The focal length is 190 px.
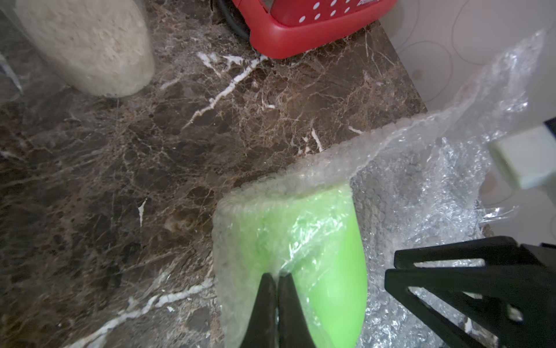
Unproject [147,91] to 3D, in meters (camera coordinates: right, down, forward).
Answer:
(-0.103, -0.062, 0.157)

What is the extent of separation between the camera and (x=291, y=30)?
0.591ft

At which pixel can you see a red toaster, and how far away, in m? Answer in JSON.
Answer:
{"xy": [301, 27], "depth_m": 0.184}

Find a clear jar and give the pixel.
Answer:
(90, 45)

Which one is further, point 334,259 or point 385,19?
point 385,19

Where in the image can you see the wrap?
(256, 217)

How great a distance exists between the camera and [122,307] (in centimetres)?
12.6

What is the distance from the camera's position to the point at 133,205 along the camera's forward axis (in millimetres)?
139

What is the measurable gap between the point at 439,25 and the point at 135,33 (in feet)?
1.418

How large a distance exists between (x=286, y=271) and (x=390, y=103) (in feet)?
0.945

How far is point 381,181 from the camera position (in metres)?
0.243

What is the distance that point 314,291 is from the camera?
9.6 cm

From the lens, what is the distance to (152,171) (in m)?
0.148

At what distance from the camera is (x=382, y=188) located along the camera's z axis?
0.240m

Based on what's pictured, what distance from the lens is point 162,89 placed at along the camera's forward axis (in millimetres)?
162

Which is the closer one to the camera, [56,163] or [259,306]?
[259,306]

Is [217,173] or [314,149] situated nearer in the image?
[217,173]

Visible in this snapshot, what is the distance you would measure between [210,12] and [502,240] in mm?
309

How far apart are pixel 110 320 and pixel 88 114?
0.427 ft

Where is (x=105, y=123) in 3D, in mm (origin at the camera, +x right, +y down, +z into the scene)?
(-124, -34, 142)
